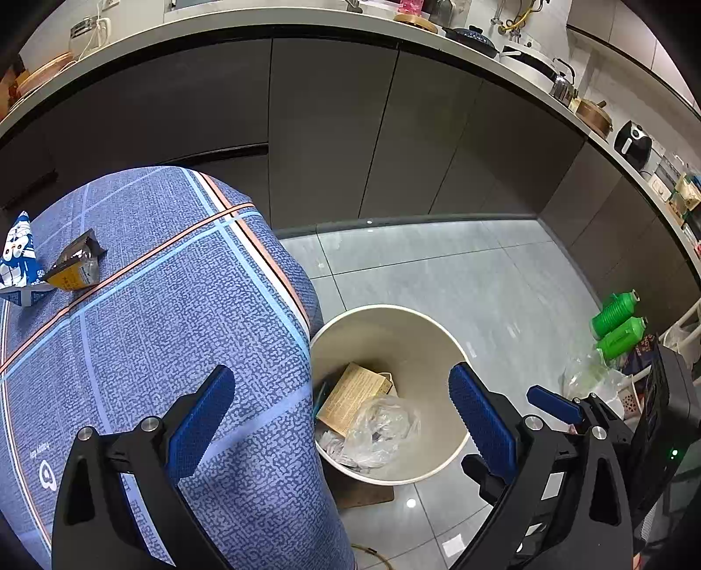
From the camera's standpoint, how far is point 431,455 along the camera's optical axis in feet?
0.84

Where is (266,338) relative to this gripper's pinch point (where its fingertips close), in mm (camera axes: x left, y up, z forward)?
(48, 8, 29)

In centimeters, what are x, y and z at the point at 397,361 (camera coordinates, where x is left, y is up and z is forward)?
(-8.0, -9.9, 38.8)

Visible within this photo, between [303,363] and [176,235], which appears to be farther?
[176,235]

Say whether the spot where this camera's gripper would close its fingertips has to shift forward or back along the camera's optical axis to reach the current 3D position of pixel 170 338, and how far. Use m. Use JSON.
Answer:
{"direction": "forward", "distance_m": 0.019}

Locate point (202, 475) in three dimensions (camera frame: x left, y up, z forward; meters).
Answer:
(0.077, -0.098, 0.106)

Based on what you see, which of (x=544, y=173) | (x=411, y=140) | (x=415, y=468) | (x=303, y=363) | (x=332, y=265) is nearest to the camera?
(x=303, y=363)

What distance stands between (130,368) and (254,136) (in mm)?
680

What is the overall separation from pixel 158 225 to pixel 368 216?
899mm

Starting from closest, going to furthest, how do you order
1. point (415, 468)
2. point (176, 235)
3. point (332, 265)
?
point (176, 235), point (415, 468), point (332, 265)

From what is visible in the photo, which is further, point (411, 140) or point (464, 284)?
point (464, 284)

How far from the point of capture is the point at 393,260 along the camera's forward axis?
1.00 meters

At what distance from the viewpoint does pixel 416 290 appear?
0.94m

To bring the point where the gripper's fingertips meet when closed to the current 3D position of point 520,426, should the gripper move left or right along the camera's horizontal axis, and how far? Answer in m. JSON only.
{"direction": "right", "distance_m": 0.055}

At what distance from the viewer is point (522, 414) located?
28.23 inches

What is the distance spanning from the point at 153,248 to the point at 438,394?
1.210 feet

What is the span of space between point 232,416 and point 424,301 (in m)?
0.86

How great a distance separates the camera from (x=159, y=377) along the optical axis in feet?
0.44

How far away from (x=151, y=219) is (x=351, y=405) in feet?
1.13

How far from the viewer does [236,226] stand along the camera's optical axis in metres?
0.21

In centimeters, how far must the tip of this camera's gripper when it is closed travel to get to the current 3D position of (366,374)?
27.1

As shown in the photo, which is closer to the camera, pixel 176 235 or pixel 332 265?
pixel 176 235

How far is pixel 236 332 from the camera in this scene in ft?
0.52

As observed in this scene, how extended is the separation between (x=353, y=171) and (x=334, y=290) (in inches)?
15.73

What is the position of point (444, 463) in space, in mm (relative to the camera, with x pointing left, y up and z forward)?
(-97, -163, 210)

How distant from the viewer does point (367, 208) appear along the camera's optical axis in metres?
0.98

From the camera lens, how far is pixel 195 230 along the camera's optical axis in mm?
202
